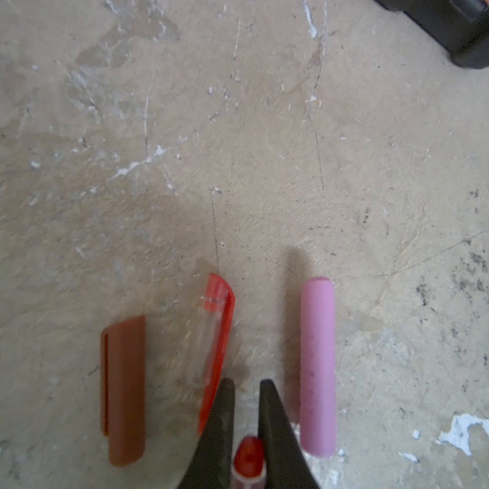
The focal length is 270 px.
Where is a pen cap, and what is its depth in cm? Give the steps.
Location: (319, 345)
Opposite edges: (300, 367), (335, 367)
Span in pixels = 335 - 300 = 35 px
Physical span ≈ 1.2 cm
Distance = focal length × physical span / span in pixels = 270 × 1.2 / 35 = 9.3 cm
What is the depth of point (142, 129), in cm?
10.8
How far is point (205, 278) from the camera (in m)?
0.107
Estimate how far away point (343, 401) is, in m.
0.116
